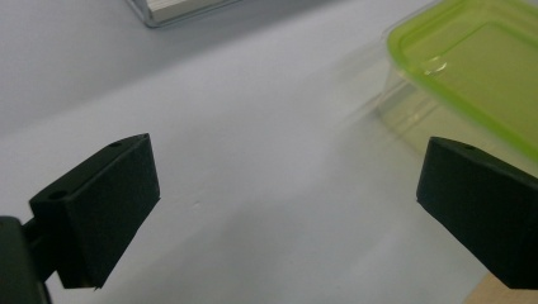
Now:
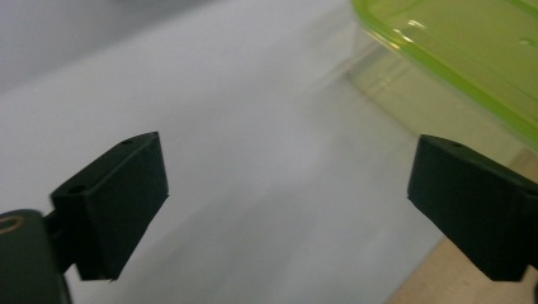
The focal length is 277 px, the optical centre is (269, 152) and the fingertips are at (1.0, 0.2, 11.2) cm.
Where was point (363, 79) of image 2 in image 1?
[392, 116]
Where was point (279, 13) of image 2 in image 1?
[310, 48]
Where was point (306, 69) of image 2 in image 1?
[336, 104]
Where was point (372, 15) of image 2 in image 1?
[404, 56]
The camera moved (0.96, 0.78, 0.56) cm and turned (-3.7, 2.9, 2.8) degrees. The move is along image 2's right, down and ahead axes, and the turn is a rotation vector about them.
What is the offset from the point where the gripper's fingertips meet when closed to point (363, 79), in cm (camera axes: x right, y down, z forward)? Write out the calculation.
In image 1: (392, 116)
Lens distortion: small
With the camera's turn undone = (392, 116) rotated by (3.7, -2.9, -2.8) degrees = (375, 93)
Shift in y = 93 − 79 = 14 px
Pixels from centre = 93 − 152 = -59 px
Depth = (focal length × move down − pixels from centre × move ahead) / shift = (277 × 0.78 − (-59) × 0.56) / 14 = (216.06 − (-33.04)) / 14 = 249.1 / 14 = 17.8 cm
Right of the camera = (x − centre x) × depth / focal length = (363 − 269) × 17.8 / 277 = 6.0 cm
Down from the camera = (y − centre y) × depth / focal length = (79 − 152) × 17.8 / 277 = -4.7 cm
Offset = (right, down, depth) − fingertips = (6.0, -4.7, 17.8) − (1.0, 0.2, 11.2) = (5.0, -4.9, 6.6) cm
Between the fingers? no
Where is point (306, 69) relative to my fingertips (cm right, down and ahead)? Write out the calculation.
In image 1: (336, 104)
Lens distortion: small
With the camera's turn undone = (336, 104) rotated by (3.7, -2.9, -2.8) degrees = (319, 83)
Shift in y = 83 − 69 = 14 px
Pixels from centre = 83 − 152 = -69 px
Depth = (focal length × move down − pixels from centre × move ahead) / shift = (277 × 0.78 − (-69) × 0.56) / 14 = (216.06 − (-38.64)) / 14 = 254.7 / 14 = 18.2 cm
Right of the camera = (x − centre x) × depth / focal length = (306 − 269) × 18.2 / 277 = 2.4 cm
Down from the camera = (y − centre y) × depth / focal length = (69 − 152) × 18.2 / 277 = -5.5 cm
Offset = (right, down, depth) − fingertips = (2.4, -5.5, 18.2) − (1.0, 0.2, 11.2) = (1.4, -5.7, 7.0) cm
Between the fingers? no
